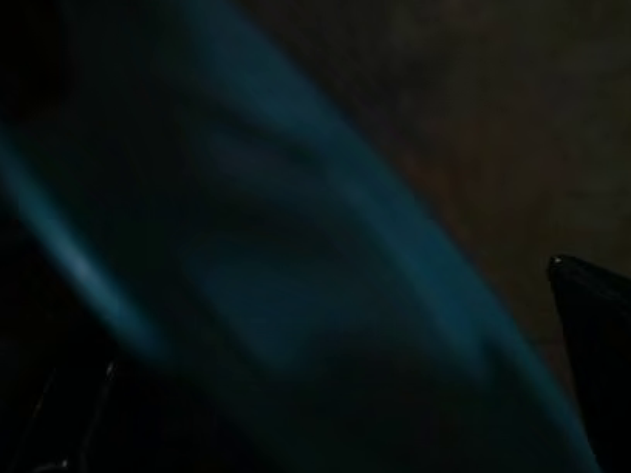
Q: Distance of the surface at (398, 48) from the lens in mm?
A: 425
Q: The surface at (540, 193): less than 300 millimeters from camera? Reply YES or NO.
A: NO.
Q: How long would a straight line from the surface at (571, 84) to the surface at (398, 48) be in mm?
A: 132
